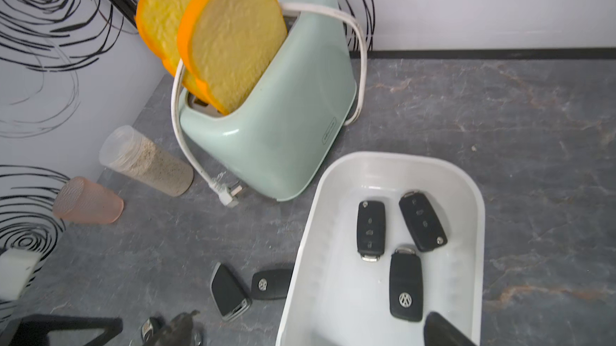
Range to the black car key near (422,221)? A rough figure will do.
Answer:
About 27cm.
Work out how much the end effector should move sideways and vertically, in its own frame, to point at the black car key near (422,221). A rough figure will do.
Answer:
13cm to the right, then 7cm down.
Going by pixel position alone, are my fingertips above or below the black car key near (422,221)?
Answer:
Below.
